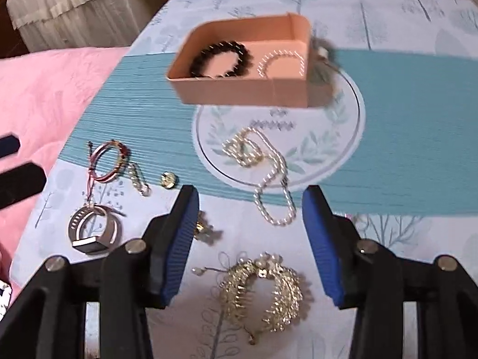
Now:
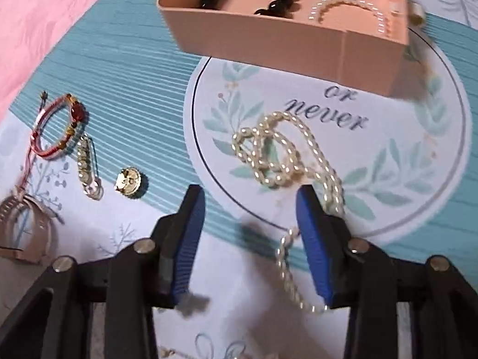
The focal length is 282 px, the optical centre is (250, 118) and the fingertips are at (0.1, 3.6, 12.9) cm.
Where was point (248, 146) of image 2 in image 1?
[232, 149]
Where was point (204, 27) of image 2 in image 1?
[197, 89]
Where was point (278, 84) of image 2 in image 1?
[244, 113]
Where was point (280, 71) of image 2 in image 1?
[244, 106]
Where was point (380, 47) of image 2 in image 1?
[294, 84]
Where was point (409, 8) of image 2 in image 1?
[315, 53]
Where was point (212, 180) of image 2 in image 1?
[215, 169]
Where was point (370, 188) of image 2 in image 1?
[301, 158]
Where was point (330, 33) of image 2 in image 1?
[266, 82]
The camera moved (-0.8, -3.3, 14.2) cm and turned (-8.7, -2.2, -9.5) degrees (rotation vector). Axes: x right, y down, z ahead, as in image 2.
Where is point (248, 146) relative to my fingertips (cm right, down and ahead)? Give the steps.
In image 1: (232, 149)
Lens distortion: small
Without the rotation = (232, 149) rotated by (8.7, 2.2, 9.5) degrees = (242, 104)
Parallax in y = 104 - 146 = -42 px
Pixels from centre = 104 - 118 = -14 px
Depth = (focal length * move down - pixels from centre * move ahead) / parallax = (282 * (-3.3) - (-14) * 14.2) / (-42) = (-930.6 - (-198.8)) / (-42) = -731.8 / (-42) = 17.4 cm
Right of the camera = (x - centre x) * depth / focal length = (248 - 250) * 17.4 / 282 = -0.1 cm
Down from the camera = (y - centre y) * depth / focal length = (146 - 118) * 17.4 / 282 = 1.7 cm
From the fingertips = (right, down, depth) - fingertips = (-0.1, 1.7, 17.4) - (0.1, 3.6, 12.9) = (-0.2, -1.9, 4.5) cm
Would the fingertips close on that exact spot? no
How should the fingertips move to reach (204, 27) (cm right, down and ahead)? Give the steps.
In image 1: (197, 89)
Lens distortion: too large to triangulate
Depth by eye: about 18.9 cm
Right of the camera: about -3.2 cm
Down from the camera: about -6.3 cm
From the fingertips = (right, down, depth) - fingertips = (-3.2, -6.3, 18.9) - (0.1, 3.6, 12.9) = (-3.3, -9.9, 6.0) cm
Would the fingertips close on that exact spot? no
